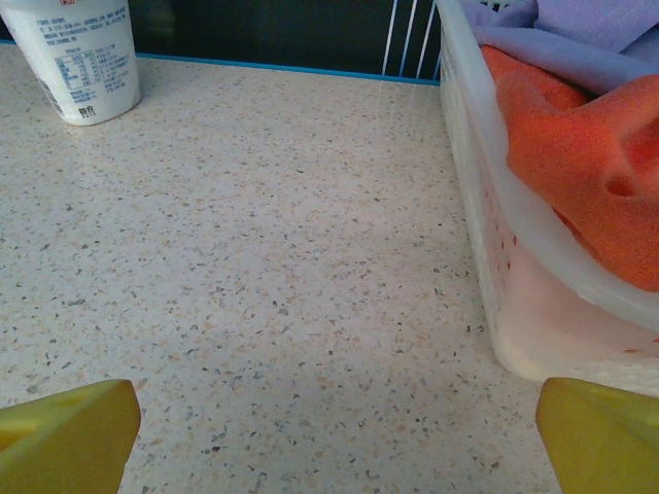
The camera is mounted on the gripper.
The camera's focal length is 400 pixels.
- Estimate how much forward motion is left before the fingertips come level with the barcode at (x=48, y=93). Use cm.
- Estimated 23.2 centimeters.
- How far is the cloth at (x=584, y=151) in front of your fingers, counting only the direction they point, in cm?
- That'd be 3.6 centimeters.
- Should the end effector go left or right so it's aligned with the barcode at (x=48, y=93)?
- Left, as far as I can tell.
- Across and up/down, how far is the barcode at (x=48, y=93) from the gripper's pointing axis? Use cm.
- Move 20.1 centimeters to the left and 4.8 centimeters up.
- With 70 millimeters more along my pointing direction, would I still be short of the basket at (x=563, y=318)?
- Nope
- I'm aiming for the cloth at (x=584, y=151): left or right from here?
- Right, that's it.
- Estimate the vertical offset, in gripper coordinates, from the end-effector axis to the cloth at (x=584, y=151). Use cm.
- The TCP, moving up or down in the tool frame to center on the cloth at (x=584, y=151), needs to go 5.0 centimeters up.
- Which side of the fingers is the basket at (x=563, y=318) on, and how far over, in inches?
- Should be 3.1 inches to the right.
